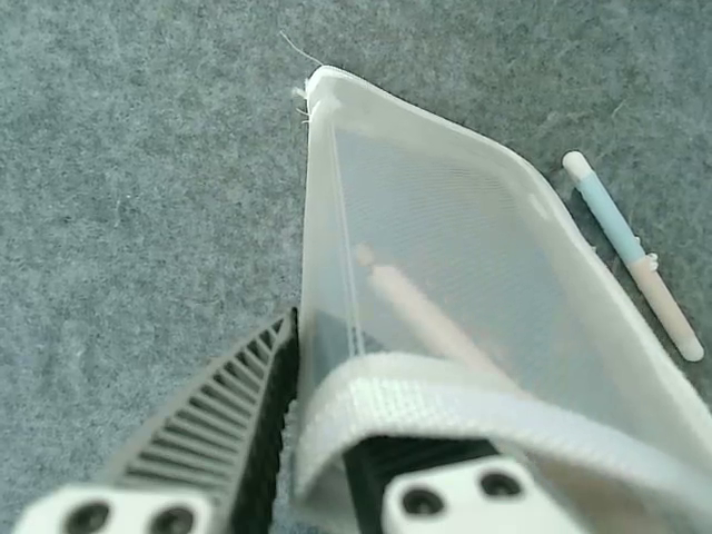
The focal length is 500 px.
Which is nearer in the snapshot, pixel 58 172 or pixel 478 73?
pixel 58 172

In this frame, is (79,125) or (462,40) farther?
(462,40)

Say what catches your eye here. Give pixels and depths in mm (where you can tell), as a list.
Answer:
- grey carpet (135, 167): 249 mm
- pouch (445, 213)
- pen (629, 254): 281 mm
- pencil (417, 306)

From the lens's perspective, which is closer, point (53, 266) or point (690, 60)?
point (53, 266)

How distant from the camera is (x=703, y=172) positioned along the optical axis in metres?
0.291

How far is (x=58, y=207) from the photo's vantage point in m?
0.245

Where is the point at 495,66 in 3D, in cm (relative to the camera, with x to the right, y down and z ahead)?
(7.5, -10.9, 27.0)

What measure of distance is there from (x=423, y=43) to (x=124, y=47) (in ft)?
0.490

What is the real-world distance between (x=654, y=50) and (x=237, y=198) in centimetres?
24.6

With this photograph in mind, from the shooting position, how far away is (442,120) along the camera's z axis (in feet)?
0.873

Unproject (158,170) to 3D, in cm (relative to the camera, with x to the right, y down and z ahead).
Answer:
(-9.8, -4.9, 25.0)

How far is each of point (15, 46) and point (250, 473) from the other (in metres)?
0.253

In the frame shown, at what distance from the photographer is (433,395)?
9.2 cm

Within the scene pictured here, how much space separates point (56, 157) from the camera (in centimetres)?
24.4

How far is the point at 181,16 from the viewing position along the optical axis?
248 mm

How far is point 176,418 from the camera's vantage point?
0.303ft

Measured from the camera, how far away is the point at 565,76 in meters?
0.276
